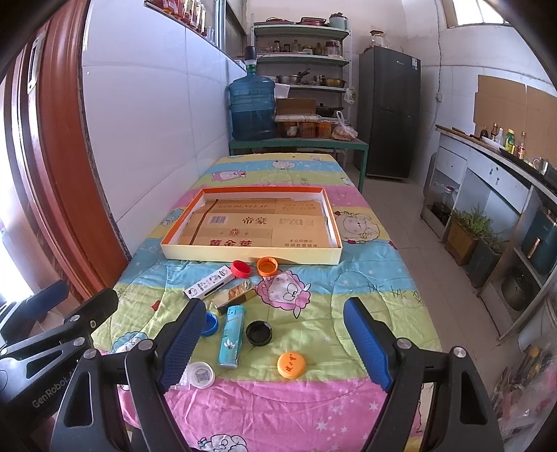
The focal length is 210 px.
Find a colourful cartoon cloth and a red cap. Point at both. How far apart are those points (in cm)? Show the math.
Colourful cartoon cloth: at (254, 410), depth ≈ 16.5 cm
Red cap: at (240, 269), depth ≈ 30.4 cm
Gap in the image plane ≈ 13.3 cm
Depth gap = 30.4 - 16.5 = 13.9 cm
Distance = sqrt(gap in the image plane^2 + depth gap^2) = sqrt(13.3^2 + 13.9^2) = 19.2 cm
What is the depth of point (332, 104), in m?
2.013
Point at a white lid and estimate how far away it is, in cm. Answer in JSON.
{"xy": [200, 374], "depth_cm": 19.5}
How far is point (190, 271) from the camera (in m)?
0.319
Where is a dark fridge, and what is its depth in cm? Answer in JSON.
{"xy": [397, 134], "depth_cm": 177.1}
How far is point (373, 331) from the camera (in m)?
0.081
